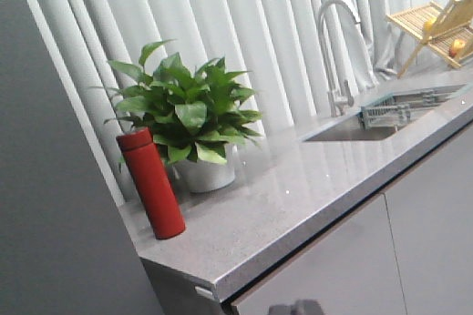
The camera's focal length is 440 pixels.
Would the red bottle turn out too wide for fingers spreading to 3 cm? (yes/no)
Yes.

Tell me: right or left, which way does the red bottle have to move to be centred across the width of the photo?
Right.

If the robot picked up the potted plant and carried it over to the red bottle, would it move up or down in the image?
Down.

